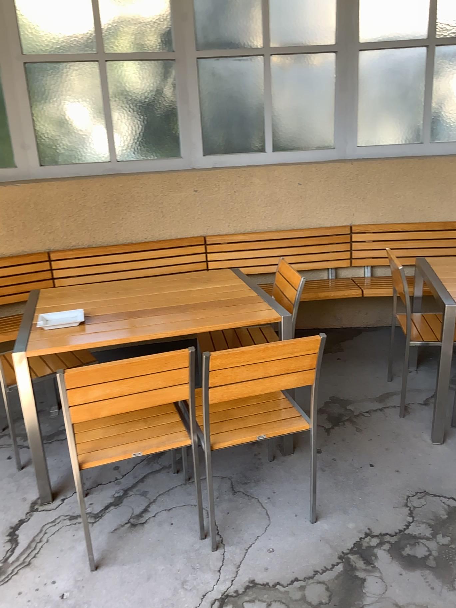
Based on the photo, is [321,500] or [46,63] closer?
[321,500]

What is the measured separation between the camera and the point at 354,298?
385cm

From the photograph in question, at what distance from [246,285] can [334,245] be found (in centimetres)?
104

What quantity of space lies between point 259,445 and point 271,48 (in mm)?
2698

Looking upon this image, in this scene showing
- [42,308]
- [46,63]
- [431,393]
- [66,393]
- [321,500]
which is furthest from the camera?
[46,63]

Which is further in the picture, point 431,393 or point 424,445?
point 431,393

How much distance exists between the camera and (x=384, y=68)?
3768 millimetres

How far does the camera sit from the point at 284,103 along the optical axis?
3.86 metres

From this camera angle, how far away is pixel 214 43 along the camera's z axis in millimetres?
3697

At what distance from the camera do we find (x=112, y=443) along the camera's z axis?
2003 mm

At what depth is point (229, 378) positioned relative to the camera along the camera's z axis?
183 cm

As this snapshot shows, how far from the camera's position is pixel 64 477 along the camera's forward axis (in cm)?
240

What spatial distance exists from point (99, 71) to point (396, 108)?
2.10 metres

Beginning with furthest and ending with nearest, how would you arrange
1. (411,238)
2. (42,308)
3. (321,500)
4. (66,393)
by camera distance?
(411,238) > (42,308) > (321,500) > (66,393)

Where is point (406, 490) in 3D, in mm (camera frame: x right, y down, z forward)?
(783, 818, 2338)

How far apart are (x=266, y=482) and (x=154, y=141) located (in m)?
2.52

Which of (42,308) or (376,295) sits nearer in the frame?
(42,308)

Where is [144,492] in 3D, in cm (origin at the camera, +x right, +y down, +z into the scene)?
(-37, 84, 238)

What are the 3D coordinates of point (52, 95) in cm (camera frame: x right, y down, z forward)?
(-117, -139, 355)

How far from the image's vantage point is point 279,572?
194 cm

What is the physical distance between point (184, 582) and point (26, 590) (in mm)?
567

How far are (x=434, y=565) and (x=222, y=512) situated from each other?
33.0 inches

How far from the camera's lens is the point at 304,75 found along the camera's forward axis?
381 centimetres
